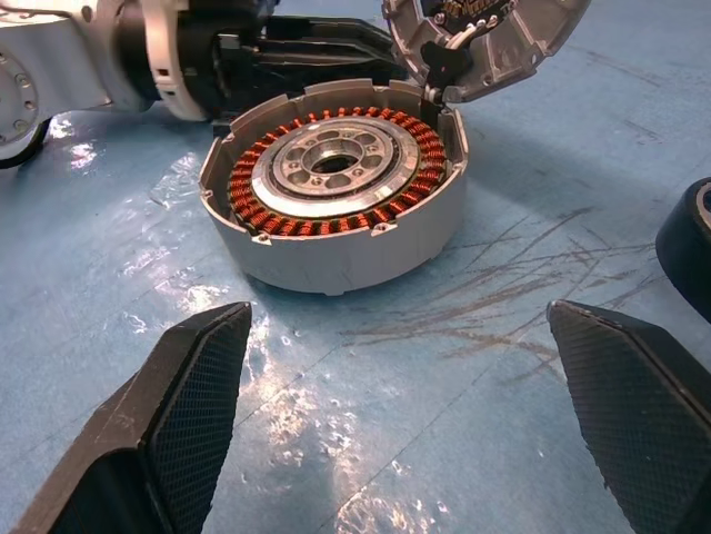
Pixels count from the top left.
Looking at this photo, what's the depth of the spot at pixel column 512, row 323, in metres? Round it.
0.14
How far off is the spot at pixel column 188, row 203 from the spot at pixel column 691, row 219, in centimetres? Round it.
18
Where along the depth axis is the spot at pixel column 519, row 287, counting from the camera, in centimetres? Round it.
14
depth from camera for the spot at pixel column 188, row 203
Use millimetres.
197
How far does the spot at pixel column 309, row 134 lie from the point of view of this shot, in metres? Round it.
0.17
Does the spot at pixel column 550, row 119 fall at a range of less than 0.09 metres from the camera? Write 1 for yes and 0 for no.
0
